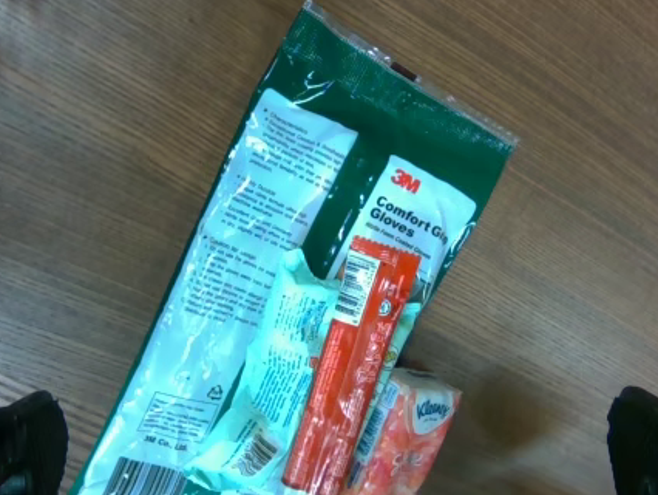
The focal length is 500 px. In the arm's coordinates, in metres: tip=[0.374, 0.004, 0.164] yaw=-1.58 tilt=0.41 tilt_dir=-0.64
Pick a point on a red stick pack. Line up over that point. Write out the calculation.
Red stick pack: pixel (380, 266)
Spot straight below the gripper: (264, 270)
Error right in the image ≈ 0.049 m
Error up in the image ≈ 0.006 m
Image right, in the arm's axes = (cos(yaw), sin(yaw)) = (cos(-1.58), sin(-1.58)) = (-0.009, -1.000)
Image up, in the arm's axes = (-sin(yaw), cos(yaw)) = (1.000, -0.009)
Move = error right × image right + error up × image up = 0.049 × (-0.009, -1.000) + 0.006 × (1.000, -0.009) = (0.006, -0.049) m
Target = tip + move = (0.374, 0.004) + (0.006, -0.049) = (0.380, -0.045) m
Length of the move = √(0.006² + (-0.049)²) = 0.049 m
Lined up already (within 0.02 m)? 0.049 ≥ 0.02, so no
